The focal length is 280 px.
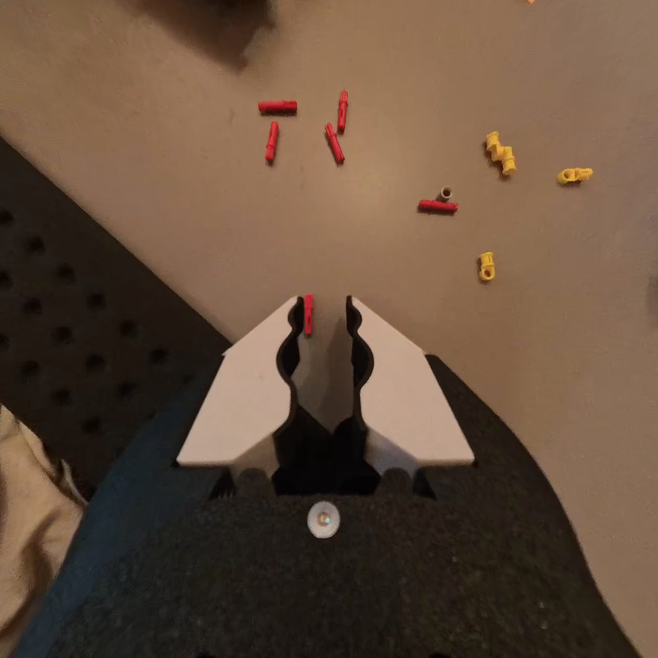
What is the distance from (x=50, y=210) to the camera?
149mm

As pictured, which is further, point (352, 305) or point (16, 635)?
point (16, 635)

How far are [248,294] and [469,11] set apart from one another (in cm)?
23.5

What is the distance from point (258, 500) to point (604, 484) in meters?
0.221

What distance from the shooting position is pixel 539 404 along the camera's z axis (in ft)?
0.551

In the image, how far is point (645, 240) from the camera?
0.576 feet

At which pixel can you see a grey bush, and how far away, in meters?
(446,193), 0.171 meters

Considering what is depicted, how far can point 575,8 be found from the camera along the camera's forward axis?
18.3 centimetres

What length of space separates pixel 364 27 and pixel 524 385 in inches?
9.79

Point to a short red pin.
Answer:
(308,313)

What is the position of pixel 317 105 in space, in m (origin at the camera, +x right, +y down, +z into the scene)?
(-0.007, -0.141, 0.175)

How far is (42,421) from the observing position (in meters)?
0.139

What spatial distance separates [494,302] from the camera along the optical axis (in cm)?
17.1

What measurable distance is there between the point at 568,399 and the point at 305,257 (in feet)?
0.600

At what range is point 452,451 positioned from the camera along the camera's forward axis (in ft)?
0.213

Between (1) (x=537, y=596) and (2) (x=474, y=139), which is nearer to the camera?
(1) (x=537, y=596)

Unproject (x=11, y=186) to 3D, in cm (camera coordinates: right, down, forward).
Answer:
(-16.8, -7.5, 14.7)

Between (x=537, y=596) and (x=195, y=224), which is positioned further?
(x=195, y=224)

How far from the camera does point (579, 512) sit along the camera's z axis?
0.165 m
